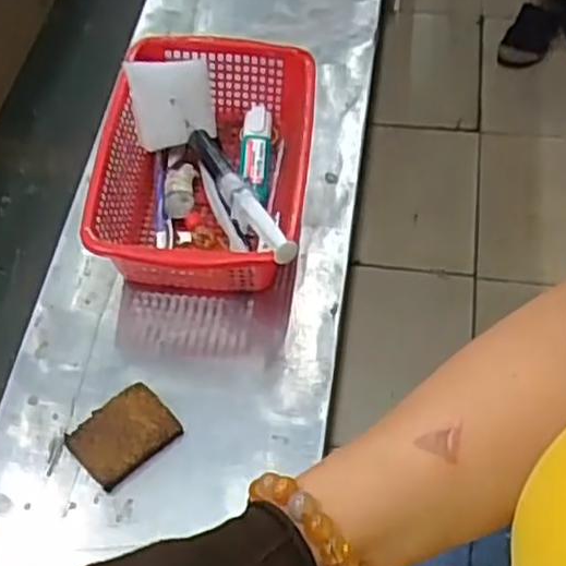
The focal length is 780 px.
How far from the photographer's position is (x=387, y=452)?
0.327 meters

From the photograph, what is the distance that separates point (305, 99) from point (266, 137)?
44 millimetres

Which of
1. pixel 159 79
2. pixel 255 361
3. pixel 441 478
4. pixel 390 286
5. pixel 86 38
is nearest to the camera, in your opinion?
pixel 441 478

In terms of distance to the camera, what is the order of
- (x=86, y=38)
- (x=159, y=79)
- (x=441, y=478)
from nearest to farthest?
(x=441, y=478) → (x=159, y=79) → (x=86, y=38)

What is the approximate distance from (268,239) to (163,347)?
11.2 cm

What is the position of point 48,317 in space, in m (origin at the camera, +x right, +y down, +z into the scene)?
(-0.176, 0.026, 0.577)

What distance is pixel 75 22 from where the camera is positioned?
84.0cm

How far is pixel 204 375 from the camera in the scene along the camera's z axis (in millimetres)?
552

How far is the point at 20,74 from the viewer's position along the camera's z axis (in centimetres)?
79.3

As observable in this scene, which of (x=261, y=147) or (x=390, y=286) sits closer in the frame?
(x=261, y=147)

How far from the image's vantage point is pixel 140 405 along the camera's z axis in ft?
1.702

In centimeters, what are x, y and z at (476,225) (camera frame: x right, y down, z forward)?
(39.1, -11.3, 164.6)

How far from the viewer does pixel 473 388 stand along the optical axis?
0.342 m

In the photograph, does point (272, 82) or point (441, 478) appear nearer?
point (441, 478)

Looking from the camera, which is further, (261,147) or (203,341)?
(261,147)

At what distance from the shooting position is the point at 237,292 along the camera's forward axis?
0.587 metres

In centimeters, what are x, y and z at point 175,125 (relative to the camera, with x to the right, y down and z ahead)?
(-8.5, -12.1, 62.4)

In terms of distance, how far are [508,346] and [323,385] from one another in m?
0.218

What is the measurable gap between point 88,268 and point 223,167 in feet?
0.428

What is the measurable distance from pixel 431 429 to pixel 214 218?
13.41 inches

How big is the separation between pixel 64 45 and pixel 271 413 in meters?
0.497

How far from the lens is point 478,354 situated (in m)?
0.354

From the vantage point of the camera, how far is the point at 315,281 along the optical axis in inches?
23.66
